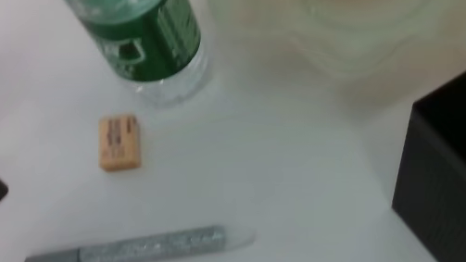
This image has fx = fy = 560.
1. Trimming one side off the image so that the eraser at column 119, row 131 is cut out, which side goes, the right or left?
Left
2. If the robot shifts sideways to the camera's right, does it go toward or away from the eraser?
Away from
